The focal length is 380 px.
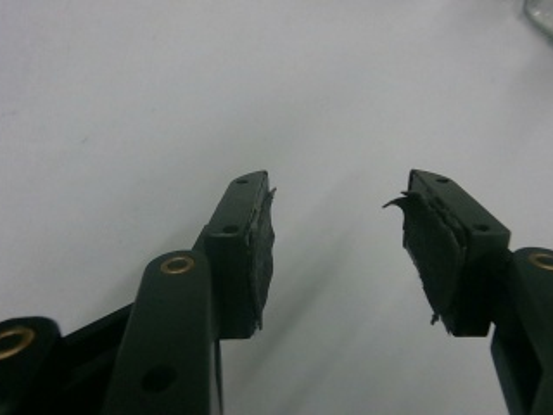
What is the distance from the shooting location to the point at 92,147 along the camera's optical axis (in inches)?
6.29

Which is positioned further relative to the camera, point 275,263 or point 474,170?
point 474,170

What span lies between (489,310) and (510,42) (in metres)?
0.189

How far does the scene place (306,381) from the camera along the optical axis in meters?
0.130

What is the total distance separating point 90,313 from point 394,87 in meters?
0.162

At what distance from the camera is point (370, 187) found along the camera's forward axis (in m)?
0.160

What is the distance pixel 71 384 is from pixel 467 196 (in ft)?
0.291

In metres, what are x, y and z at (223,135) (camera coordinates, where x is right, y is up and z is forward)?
(-0.022, 0.031, 0.165)

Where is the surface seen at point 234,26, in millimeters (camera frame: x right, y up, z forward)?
(-20, 89, 188)

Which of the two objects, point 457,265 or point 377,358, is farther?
point 377,358

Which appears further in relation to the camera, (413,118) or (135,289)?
(413,118)

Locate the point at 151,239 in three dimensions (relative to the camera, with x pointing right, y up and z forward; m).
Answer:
(-0.047, -0.012, 0.147)

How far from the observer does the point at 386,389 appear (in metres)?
0.130

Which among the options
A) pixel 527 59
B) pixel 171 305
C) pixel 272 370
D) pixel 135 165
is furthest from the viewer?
pixel 527 59

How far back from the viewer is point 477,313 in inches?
3.05

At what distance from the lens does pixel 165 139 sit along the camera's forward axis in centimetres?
16.3

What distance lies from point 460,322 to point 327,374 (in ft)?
0.216

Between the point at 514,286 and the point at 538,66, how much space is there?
0.187 meters

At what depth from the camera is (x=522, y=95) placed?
185 millimetres

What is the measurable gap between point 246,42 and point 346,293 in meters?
0.128

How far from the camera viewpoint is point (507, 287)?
6.9 centimetres

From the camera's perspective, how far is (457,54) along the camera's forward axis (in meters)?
0.192

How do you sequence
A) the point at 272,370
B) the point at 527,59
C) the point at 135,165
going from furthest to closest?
the point at 527,59 > the point at 135,165 > the point at 272,370
